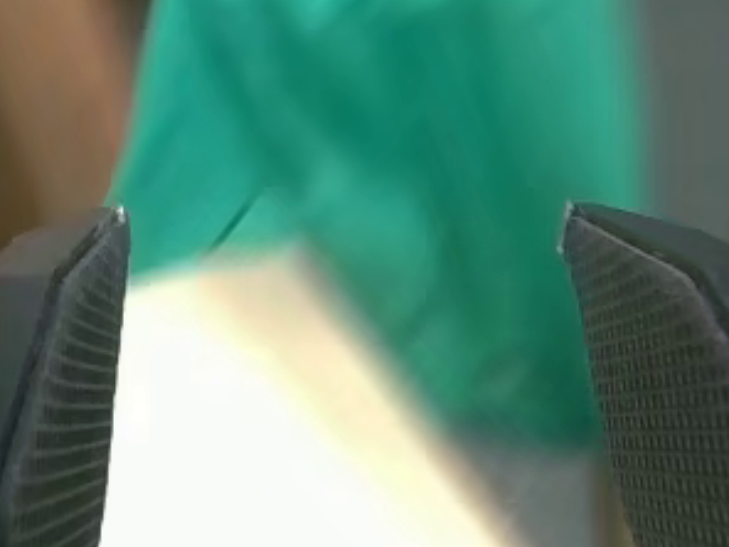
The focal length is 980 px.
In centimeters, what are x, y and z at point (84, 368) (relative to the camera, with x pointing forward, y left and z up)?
(8.3, 2.4, -0.8)

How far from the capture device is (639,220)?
9.7 cm

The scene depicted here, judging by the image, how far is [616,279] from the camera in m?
0.096

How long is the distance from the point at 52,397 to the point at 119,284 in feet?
0.088

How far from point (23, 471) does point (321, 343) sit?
34.0 centimetres

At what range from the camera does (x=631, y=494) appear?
3.78 inches

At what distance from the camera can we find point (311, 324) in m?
0.415

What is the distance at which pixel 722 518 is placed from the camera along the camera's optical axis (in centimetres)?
7.7

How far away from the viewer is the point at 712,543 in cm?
7.9

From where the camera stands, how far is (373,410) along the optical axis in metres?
0.374

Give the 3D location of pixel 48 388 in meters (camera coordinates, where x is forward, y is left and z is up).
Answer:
(0.072, 0.023, -0.009)

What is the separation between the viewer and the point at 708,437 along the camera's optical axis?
0.260ft
